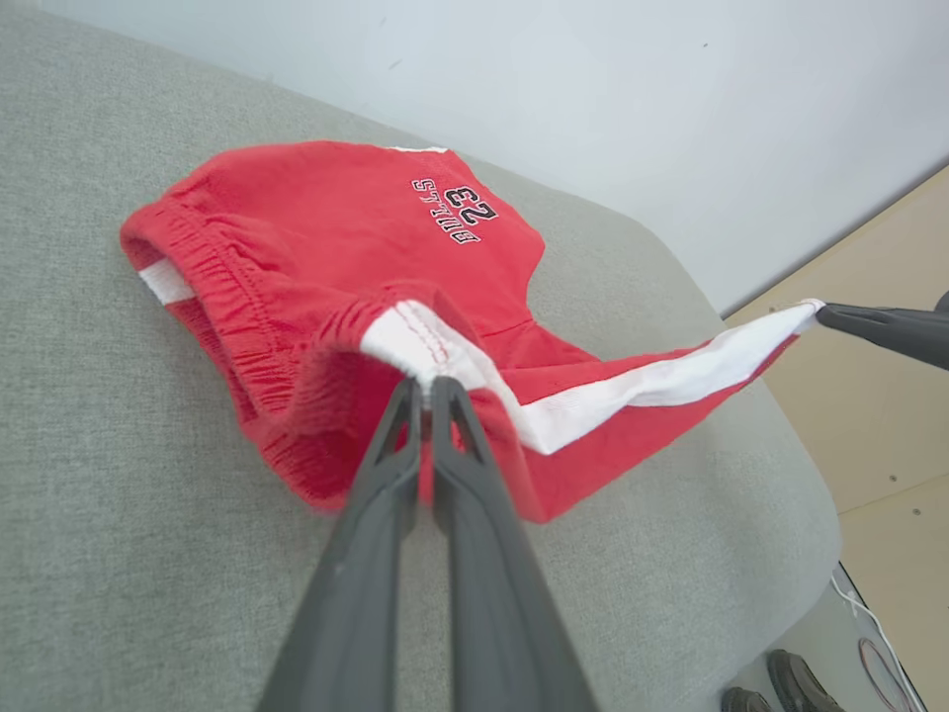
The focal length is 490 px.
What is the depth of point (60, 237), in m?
0.19
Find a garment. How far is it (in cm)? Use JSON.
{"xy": [335, 255], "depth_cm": 24.3}
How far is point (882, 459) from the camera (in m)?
1.22
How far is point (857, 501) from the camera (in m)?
1.27
